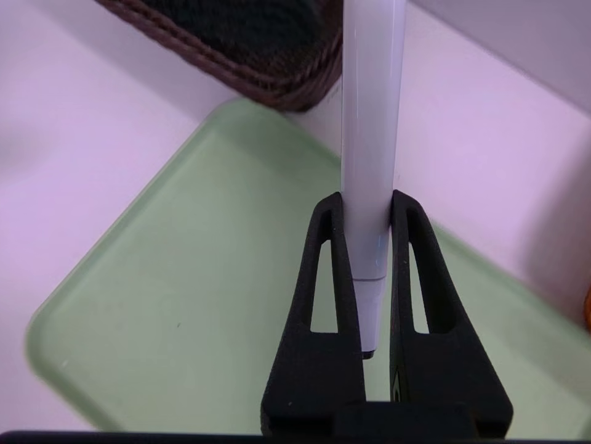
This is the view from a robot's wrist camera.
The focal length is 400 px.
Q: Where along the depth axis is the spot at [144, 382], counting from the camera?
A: 30.6 cm
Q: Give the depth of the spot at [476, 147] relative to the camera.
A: 32.7 cm
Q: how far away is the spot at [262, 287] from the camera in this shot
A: 31.4 cm
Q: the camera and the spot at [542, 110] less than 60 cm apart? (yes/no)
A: Yes
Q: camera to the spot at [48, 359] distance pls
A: 31.6 cm
